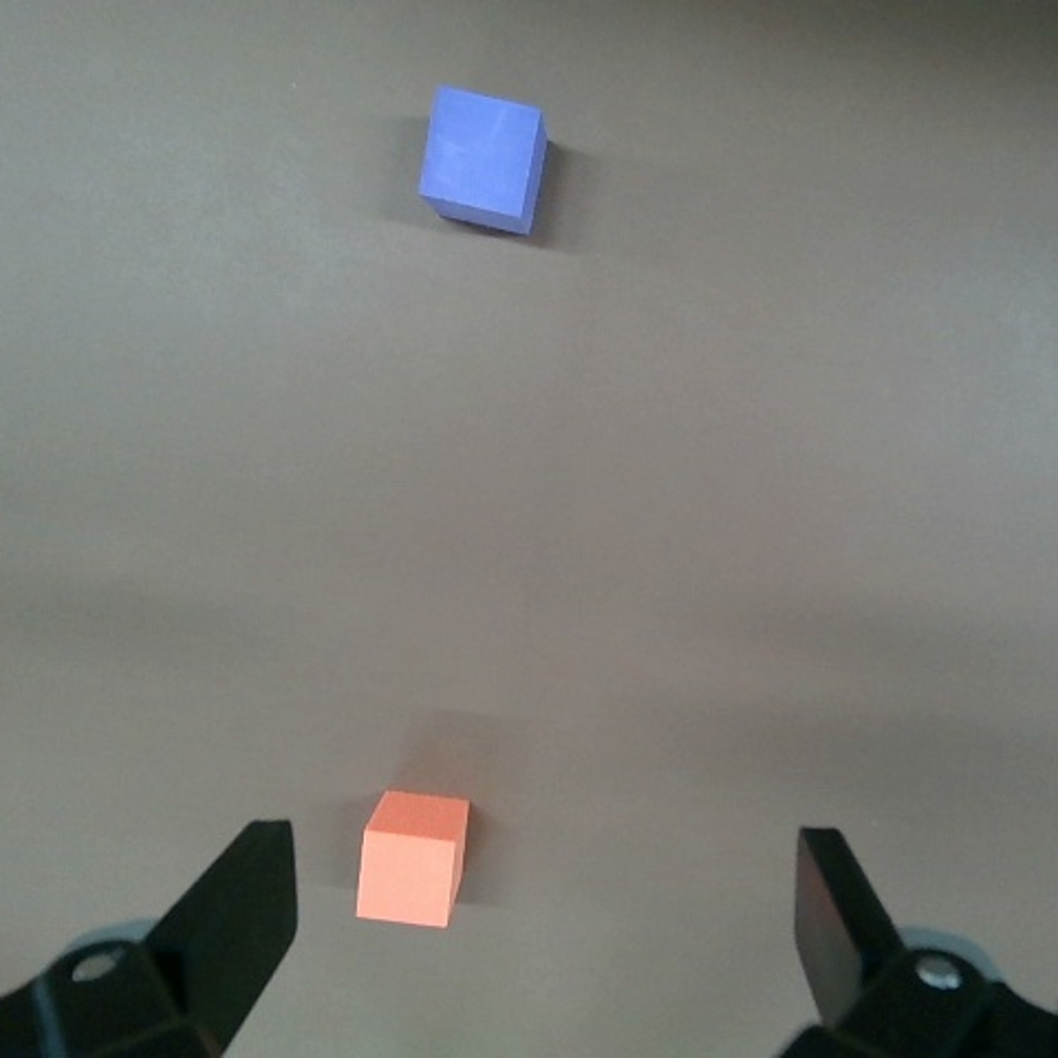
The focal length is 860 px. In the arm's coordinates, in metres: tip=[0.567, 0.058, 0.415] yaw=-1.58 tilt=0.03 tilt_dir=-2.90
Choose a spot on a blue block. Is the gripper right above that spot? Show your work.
Blue block: at (483, 159)
Where the gripper would land: (582, 530)
Offset right in the picture: about -0.051 m
Offset up in the picture: about 0.222 m
Picture right, in the arm's axes = (cos(yaw), sin(yaw)) = (cos(-1.58), sin(-1.58)) = (-0.009, -1.000)
Picture up, in the arm's axes = (-sin(yaw), cos(yaw)) = (1.000, -0.009)
Move = offset right * picture right + offset up * picture up = -0.051 * (-0.009, -1.000) + 0.222 * (1.000, -0.009) = (0.222, 0.049) m
Target = tip + move = (0.567, 0.058) + (0.222, 0.049) = (0.789, 0.107) m
Length of the move = sqrt(0.222^2 + 0.049^2) = 0.227 m
Lined up (within 0.02 m)? 0.227 >= 0.02, so no
